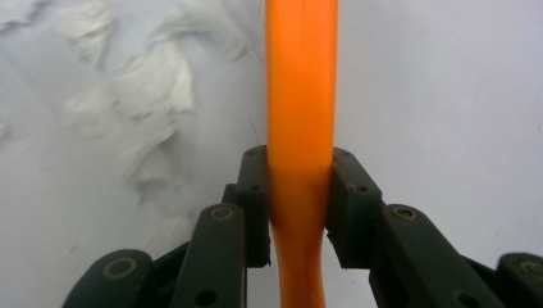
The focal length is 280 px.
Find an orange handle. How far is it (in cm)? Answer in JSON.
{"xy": [300, 19], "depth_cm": 8.0}
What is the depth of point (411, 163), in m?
0.176
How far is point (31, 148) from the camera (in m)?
0.173
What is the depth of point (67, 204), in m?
0.171
